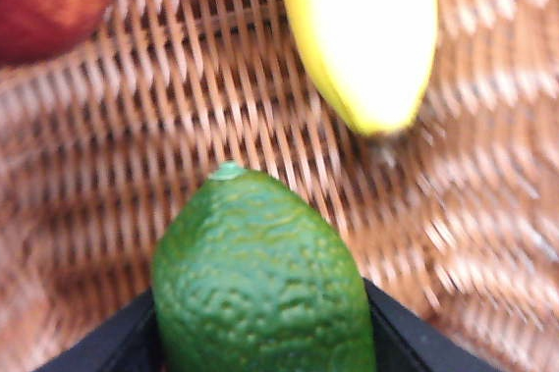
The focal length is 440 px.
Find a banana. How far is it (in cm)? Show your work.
Position in the image: (362, 33)
Opposite edges: (296, 42), (436, 42)
Apparent span = 436 − 296 = 140 px
Real span ≈ 3.9 cm
Distance from the camera = focal length × real span / apparent span = 440 × 3.9 / 140 = 12.3 cm
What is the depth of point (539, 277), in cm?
12.4
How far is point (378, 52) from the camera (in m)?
0.12
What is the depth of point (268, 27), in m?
0.15
